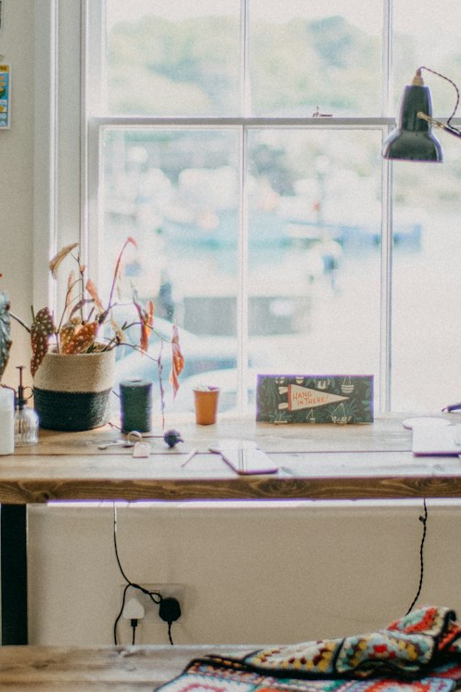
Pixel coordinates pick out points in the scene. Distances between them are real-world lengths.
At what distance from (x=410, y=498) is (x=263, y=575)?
20.5 inches

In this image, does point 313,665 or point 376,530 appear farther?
point 376,530

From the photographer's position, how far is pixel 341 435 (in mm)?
2872

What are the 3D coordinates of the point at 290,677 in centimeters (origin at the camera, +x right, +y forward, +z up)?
(11, 223, -58)

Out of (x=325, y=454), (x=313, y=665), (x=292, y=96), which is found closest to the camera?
(x=313, y=665)

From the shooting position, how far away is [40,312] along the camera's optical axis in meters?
2.92

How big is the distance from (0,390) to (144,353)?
51 centimetres

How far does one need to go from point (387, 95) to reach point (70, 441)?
1158 mm

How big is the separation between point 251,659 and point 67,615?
1.00m

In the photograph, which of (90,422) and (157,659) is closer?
(157,659)

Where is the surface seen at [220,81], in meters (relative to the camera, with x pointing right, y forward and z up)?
(-0.02, 3.17, 0.65)

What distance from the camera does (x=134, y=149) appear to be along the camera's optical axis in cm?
319

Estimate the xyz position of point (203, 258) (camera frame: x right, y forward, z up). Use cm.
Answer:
(-7, 321, 22)

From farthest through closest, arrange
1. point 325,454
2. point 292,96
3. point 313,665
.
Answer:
point 292,96 > point 325,454 > point 313,665

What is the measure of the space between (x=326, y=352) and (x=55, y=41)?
1.00 metres

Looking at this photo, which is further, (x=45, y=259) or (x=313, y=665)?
(x=45, y=259)

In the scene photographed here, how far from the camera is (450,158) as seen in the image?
10.4 ft

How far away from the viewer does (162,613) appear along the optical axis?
10.2 ft

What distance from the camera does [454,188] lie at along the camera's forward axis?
318 centimetres

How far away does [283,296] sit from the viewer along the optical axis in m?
3.22

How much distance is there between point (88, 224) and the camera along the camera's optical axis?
3.18m

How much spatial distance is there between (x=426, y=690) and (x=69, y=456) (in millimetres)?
919

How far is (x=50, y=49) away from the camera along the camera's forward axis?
10.0 feet
